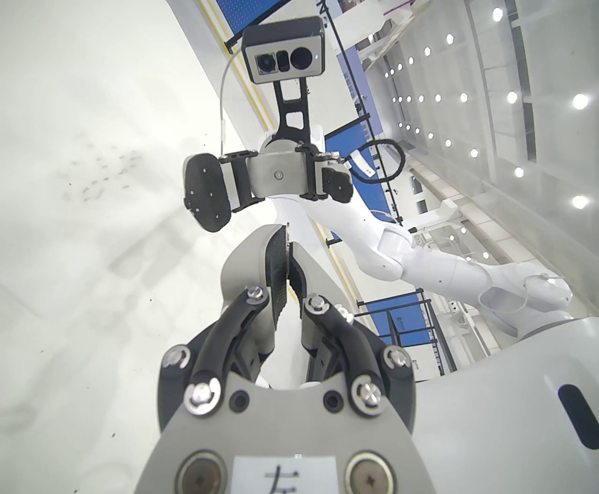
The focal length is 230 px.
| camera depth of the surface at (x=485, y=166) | 5272mm. |
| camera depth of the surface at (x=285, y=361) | 1786mm. |
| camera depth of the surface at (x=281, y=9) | 2128mm. |
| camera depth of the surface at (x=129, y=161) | 284mm. |
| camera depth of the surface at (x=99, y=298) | 218mm. |
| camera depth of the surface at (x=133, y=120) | 303mm. |
